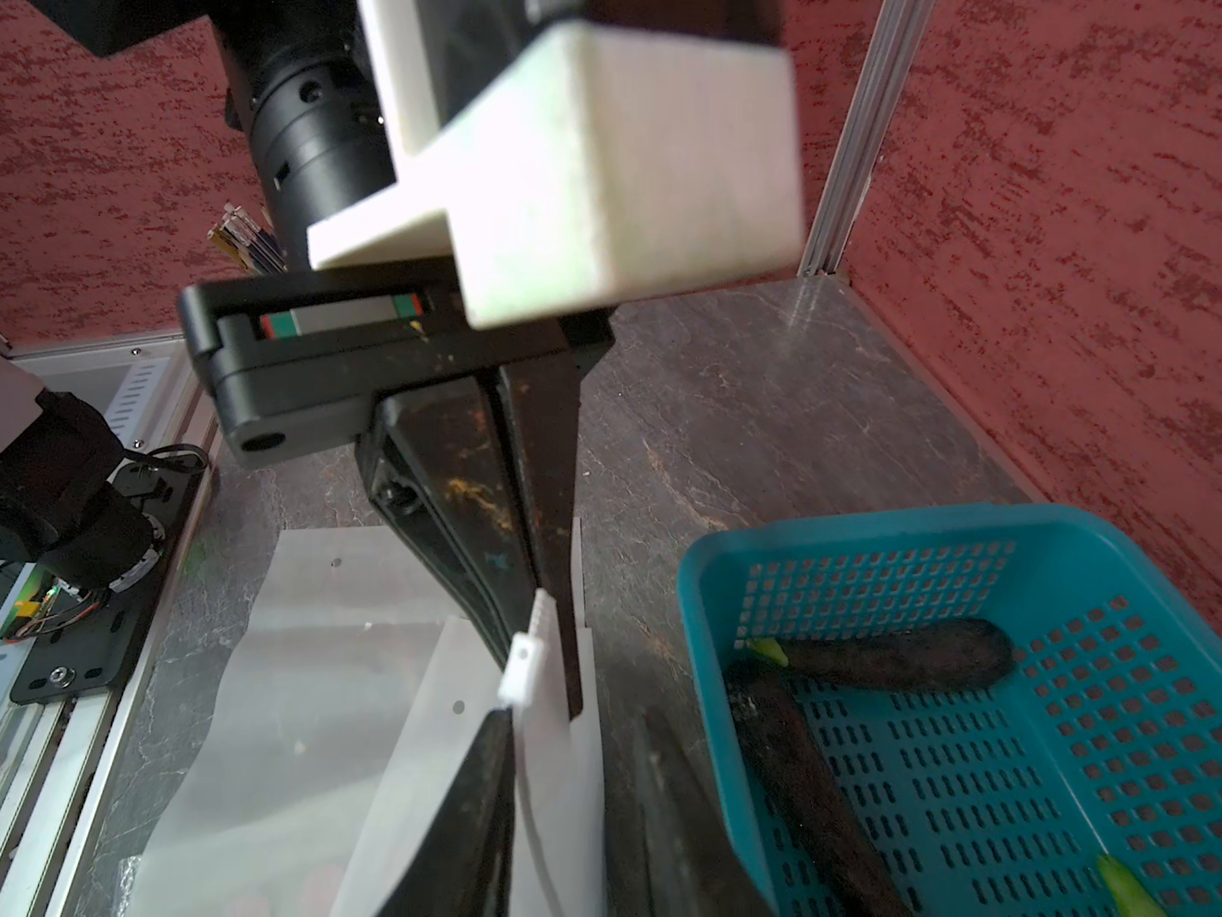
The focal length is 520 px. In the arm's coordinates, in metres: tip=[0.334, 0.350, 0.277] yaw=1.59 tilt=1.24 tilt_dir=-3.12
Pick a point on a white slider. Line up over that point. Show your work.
White slider: at (522, 659)
Spot straight below the gripper: (575, 905)
Gap right in the picture ≈ -0.011 m
Gap up in the picture ≈ 0.012 m
Picture right, in the arm's axes = (cos(yaw), sin(yaw)) = (cos(1.59), sin(1.59)) = (-0.019, 1.000)
Picture up, in the arm's axes = (-sin(yaw), cos(yaw)) = (-1.000, -0.019)
Move = gap right × picture right + gap up × picture up = -0.011 × (-0.019, 1.000) + 0.012 × (-1.000, -0.019) = (-0.012, -0.011) m
Goal = tip + move = (0.334, 0.350) + (-0.012, -0.011) = (0.322, 0.339) m
Distance to move = √((-0.012)² + (-0.011)²) = 0.016 m
Lined up before the move (within 0.02 m)? 0.016 < 0.02, so yes
